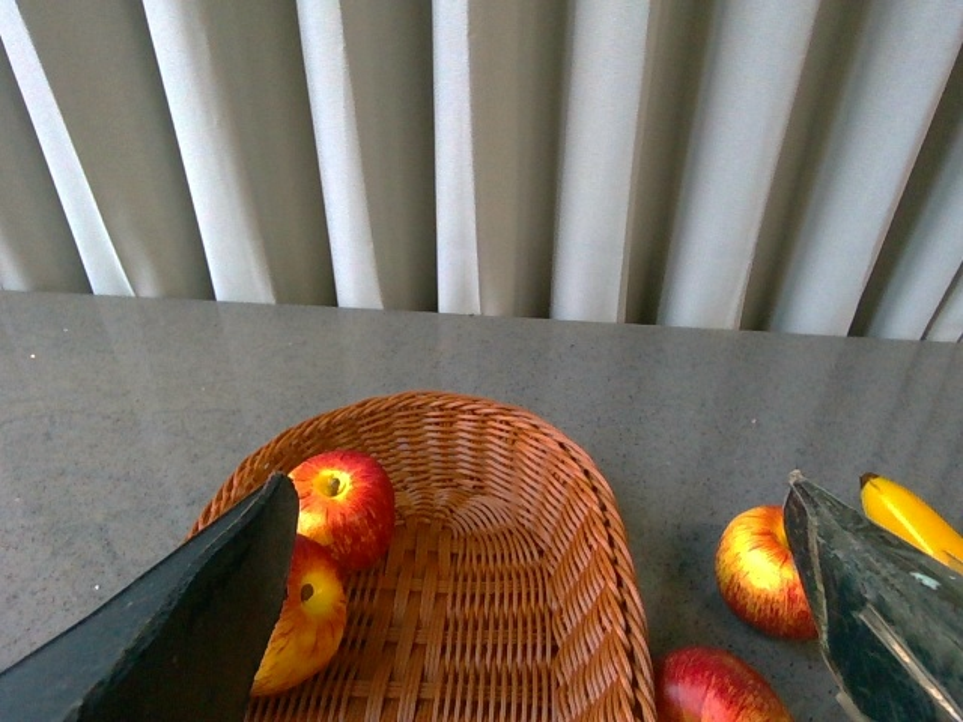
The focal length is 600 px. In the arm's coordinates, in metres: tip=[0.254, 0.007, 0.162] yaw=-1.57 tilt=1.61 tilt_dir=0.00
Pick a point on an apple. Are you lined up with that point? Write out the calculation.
Apple: pixel (760, 585)
Going straight down, the gripper lands: below the image
Error right in the image ≈ 0.150 m
Error up in the image ≈ 0.151 m
Image right, in the arm's axes = (cos(yaw), sin(yaw)) = (cos(-1.57), sin(-1.57)) = (0.001, -1.000)
Image up, in the arm's axes = (-sin(yaw), cos(yaw)) = (1.000, 0.001)
Move = error right · image right + error up · image up = 0.150 · (0.001, -1.000) + 0.151 · (1.000, 0.001) = (0.151, -0.150) m
Goal = tip + move = (0.254, 0.007) + (0.151, -0.150) = (0.405, -0.143) m
Distance to move = √(0.151² + (-0.150)²) = 0.213 m
Lined up (within 0.02 m)? 0.213 ≥ 0.02, so no
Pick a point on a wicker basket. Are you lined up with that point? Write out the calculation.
Wicker basket: pixel (500, 608)
Going straight down, the gripper lands: below the image
Error right in the image ≈ 0.010 m
Error up in the image ≈ 0.159 m
Image right, in the arm's axes = (cos(yaw), sin(yaw)) = (cos(-1.57), sin(-1.57)) = (0.001, -1.000)
Image up, in the arm's axes = (-sin(yaw), cos(yaw)) = (1.000, 0.001)
Move = error right · image right + error up · image up = 0.010 · (0.001, -1.000) + 0.159 · (1.000, 0.001) = (0.159, -0.010) m
Goal = tip + move = (0.254, 0.007) + (0.159, -0.010) = (0.413, -0.003) m
Distance to move = √(0.159² + (-0.010)²) = 0.159 m
Lined up (within 0.02 m)? 0.159 ≥ 0.02, so no
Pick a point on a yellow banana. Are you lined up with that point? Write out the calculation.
Yellow banana: pixel (891, 504)
Going straight down, the gripper lands: below the image
Error right in the image ≈ 0.272 m
Error up in the image ≈ 0.225 m
Image right, in the arm's axes = (cos(yaw), sin(yaw)) = (cos(-1.57), sin(-1.57)) = (0.001, -1.000)
Image up, in the arm's axes = (-sin(yaw), cos(yaw)) = (1.000, 0.001)
Move = error right · image right + error up · image up = 0.272 · (0.001, -1.000) + 0.225 · (1.000, 0.001) = (0.225, -0.272) m
Goal = tip + move = (0.254, 0.007) + (0.225, -0.272) = (0.479, -0.265) m
Distance to move = √(0.225² + (-0.272)²) = 0.353 m
Lined up (within 0.02 m)? 0.353 ≥ 0.02, so no
